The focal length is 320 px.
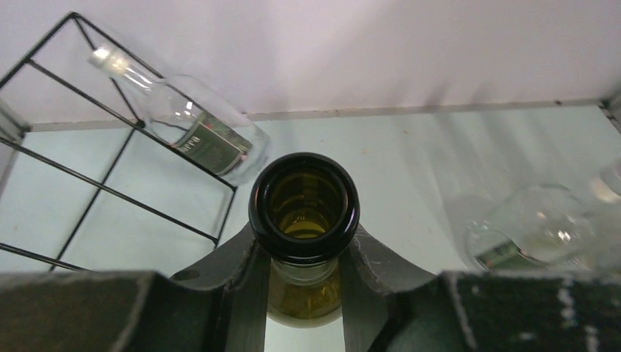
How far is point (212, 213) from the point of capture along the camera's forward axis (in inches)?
18.41

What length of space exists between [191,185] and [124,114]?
197mm

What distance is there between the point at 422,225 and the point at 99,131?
0.551 metres

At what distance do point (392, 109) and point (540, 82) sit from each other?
1.005ft

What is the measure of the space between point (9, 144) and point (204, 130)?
0.587 ft

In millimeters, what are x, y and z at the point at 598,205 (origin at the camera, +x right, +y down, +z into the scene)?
(281, 29, 307)

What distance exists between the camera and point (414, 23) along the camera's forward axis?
18.64 inches

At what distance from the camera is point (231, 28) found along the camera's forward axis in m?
0.439

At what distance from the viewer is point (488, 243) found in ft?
1.326

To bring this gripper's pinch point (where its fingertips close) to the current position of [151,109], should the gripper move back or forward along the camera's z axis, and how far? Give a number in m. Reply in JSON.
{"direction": "forward", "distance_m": 0.229}

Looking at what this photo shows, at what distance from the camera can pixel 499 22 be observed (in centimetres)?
49.2

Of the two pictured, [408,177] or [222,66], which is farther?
[408,177]

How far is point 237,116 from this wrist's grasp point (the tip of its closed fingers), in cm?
30.2

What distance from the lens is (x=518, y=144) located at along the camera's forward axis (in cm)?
59.6

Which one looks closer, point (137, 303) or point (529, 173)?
point (137, 303)

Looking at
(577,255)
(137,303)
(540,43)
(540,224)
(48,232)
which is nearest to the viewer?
(137,303)

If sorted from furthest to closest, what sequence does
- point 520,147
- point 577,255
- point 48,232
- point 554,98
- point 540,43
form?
point 554,98 → point 520,147 → point 540,43 → point 48,232 → point 577,255

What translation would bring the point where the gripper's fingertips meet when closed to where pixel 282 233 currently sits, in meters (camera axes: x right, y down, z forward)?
(-0.007, 0.000, -0.053)

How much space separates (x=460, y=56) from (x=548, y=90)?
266 mm

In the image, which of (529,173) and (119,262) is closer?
(119,262)

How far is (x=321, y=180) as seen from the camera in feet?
0.337

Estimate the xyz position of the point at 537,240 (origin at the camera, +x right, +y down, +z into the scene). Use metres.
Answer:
(0.251, 0.071, 0.348)

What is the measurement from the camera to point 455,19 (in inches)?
18.77

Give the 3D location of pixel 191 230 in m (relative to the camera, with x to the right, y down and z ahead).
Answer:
(-0.175, 0.077, 0.451)

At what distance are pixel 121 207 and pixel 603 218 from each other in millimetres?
606

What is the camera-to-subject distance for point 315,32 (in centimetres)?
46.3

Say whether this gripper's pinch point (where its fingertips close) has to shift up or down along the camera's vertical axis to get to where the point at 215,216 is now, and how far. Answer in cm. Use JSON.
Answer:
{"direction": "down", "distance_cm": 4.1}
